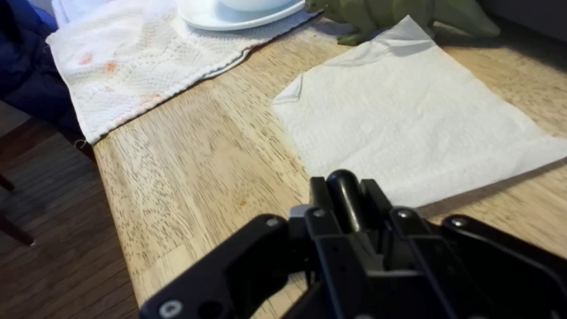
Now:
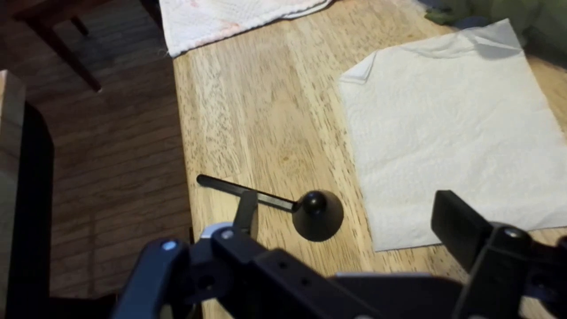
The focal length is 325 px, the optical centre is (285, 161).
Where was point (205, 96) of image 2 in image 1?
[134, 169]
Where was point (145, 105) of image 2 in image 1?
[88, 244]
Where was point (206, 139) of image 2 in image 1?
[144, 213]
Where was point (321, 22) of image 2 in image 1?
[243, 72]
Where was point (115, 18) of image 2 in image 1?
[44, 166]
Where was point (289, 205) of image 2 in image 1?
hidden
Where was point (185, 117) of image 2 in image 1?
[115, 198]
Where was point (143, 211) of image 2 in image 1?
out of view
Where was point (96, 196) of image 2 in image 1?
out of view
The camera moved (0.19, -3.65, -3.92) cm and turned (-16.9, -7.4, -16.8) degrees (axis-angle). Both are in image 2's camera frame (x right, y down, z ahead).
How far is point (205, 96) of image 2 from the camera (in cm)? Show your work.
In image 1: (134, 169)
Lens distortion: small
Without the rotation = (134, 169) rotated by (16.9, 7.4, 16.8) degrees = (194, 35)
Parallax in y = 35 - 96 = -61 px
Pixels from centre = 35 - 161 = -126 px
Depth = (focal length · move down - pixels from centre · move ahead) / parallax = (325 · (-3.65) - (-126) · (-3.92)) / (-61) = (-1186.25 - 493.92) / (-61) = -1680.17 / (-61) = 27.5 cm
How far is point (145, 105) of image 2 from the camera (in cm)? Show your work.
In image 1: (88, 244)
Lens distortion: small
Without the rotation = (88, 244) rotated by (16.9, 7.4, 16.8) degrees = (141, 96)
Parallax in y = 96 - 105 = -9 px, too small to triangulate
Estimated depth ≈ 141.3 cm
